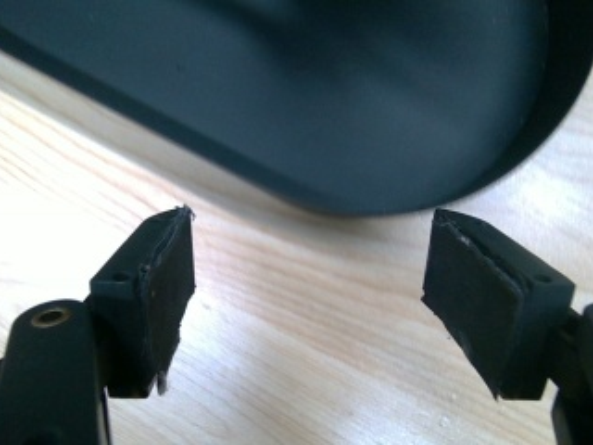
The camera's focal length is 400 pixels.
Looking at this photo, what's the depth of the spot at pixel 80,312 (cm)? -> Depth: 6.6 centimetres.
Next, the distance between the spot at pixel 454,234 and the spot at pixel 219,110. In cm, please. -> Somewhere around 11.3 centimetres.
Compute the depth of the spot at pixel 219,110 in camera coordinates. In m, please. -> I'd say 0.167 metres.
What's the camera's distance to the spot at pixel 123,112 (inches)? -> 6.6 inches or so.
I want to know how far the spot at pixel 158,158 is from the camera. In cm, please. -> 16.9 centimetres.
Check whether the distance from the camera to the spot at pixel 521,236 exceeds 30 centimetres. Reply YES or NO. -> NO
